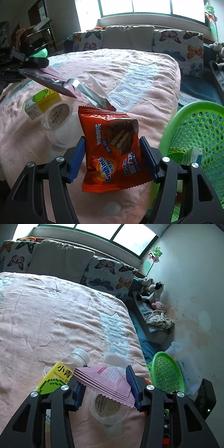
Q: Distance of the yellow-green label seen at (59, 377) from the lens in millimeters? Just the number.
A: 139
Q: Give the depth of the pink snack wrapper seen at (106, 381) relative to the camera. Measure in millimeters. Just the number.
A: 89
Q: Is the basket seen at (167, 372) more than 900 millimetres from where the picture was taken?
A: no
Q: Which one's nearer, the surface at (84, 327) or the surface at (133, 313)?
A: surface at (84, 327)
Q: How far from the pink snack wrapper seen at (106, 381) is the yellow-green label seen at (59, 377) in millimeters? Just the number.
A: 94
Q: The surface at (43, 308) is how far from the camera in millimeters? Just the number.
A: 253
